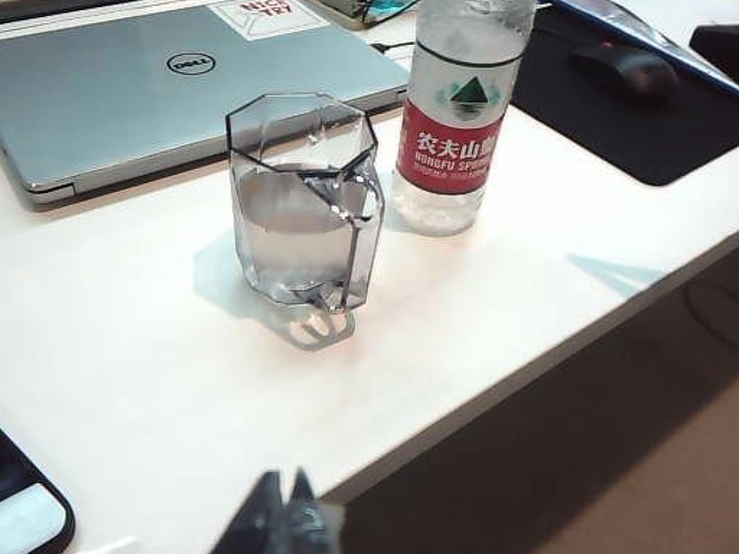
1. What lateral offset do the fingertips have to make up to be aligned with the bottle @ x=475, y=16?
74 mm right.
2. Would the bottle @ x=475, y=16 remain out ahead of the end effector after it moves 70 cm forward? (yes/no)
No.
